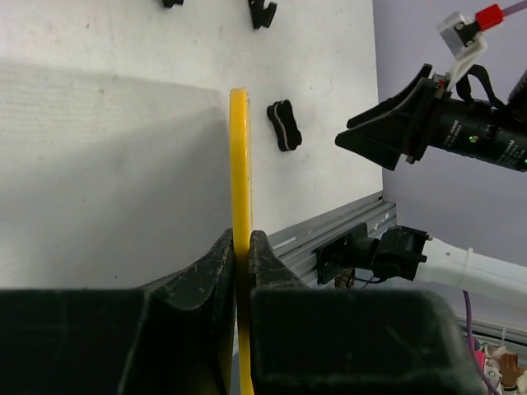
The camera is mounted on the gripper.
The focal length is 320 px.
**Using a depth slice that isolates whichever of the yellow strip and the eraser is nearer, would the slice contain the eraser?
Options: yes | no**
no

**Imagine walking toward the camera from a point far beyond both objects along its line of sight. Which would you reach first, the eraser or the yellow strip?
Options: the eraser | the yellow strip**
the eraser

